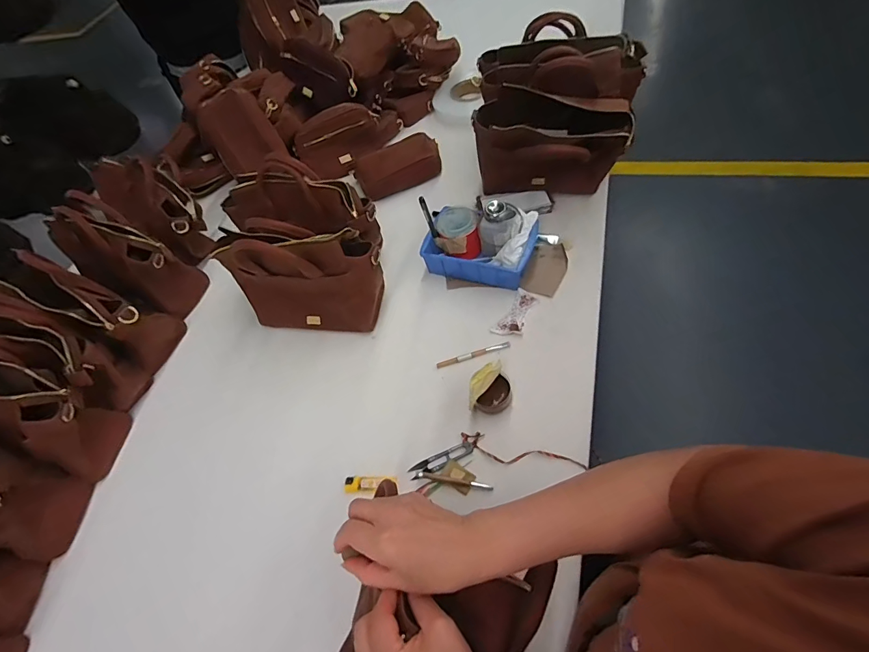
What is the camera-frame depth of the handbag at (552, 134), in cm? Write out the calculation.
Edges: (475, 139), (632, 139)
Actual span parallel to the image plane ≈ 30.4 cm
Span in pixels = 632 − 475 = 157 px
Focal length ≈ 410 px
Distance = focal length × actual span ÷ span in pixels = 410 × 30.4 ÷ 157 = 79.4 cm
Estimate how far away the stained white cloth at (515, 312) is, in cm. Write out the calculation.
Edges: (532, 293), (501, 335)
Actual span parallel to the image plane ≈ 9.2 cm
Span in pixels = √((532 − 501)² + (335 − 293)²) = 52 px
Distance = focal length × actual span ÷ span in pixels = 410 × 9.2 ÷ 52 = 72.5 cm
